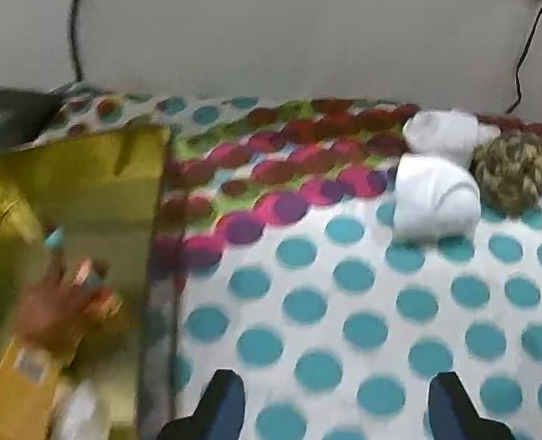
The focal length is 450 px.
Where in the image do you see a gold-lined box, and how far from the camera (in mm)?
(89, 210), 298 mm

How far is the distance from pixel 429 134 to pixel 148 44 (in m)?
0.251

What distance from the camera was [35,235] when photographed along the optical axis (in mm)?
289

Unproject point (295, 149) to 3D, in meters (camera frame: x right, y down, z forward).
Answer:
(0.018, -0.053, 0.333)

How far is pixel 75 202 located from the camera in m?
0.304

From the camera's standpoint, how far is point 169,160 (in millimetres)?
261

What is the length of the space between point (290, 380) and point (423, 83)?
270 mm

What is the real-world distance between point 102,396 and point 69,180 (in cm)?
16.3

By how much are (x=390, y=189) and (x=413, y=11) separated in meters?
0.145

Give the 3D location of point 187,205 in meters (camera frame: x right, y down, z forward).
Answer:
(-0.058, -0.011, 0.303)

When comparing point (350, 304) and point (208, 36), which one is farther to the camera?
point (208, 36)

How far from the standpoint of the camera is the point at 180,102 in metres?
0.388

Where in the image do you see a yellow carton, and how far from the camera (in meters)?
(5, 428), 0.143 meters

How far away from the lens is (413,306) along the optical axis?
0.776 feet

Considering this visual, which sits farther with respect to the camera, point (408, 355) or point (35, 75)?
point (35, 75)

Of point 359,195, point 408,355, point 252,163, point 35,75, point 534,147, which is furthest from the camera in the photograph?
point 35,75

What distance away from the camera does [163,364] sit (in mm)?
200

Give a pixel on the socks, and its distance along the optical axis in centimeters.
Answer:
(437, 195), 23.6 centimeters

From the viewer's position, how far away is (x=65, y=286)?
8.54 inches

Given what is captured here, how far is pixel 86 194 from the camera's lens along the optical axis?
30.8 cm
